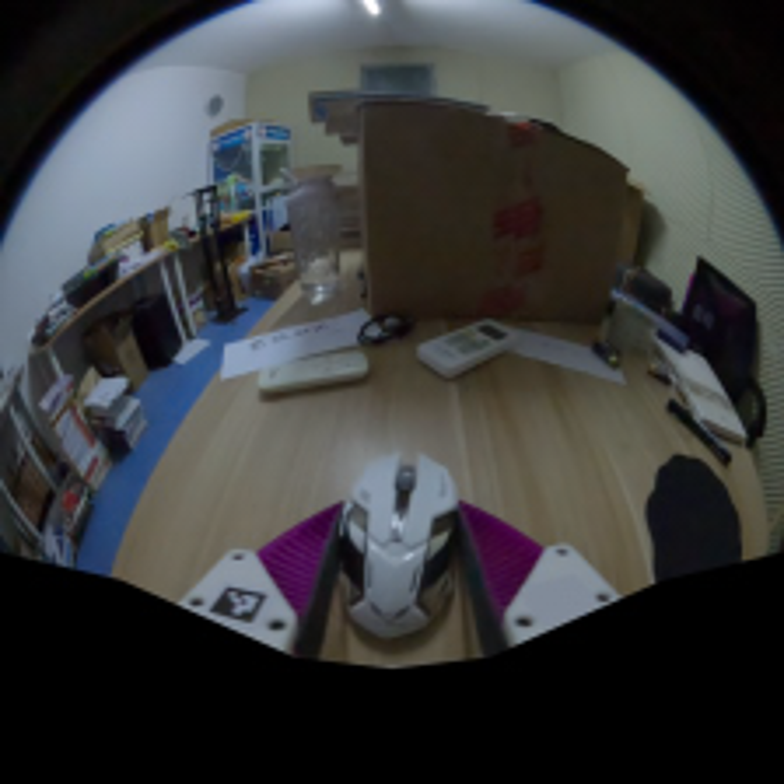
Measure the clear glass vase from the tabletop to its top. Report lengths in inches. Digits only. 7.9
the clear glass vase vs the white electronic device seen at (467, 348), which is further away clear glass vase
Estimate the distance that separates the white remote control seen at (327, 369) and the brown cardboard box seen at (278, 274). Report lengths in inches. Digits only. 95.0
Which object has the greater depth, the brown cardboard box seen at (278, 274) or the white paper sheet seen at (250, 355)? brown cardboard box
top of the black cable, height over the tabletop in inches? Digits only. 0.7
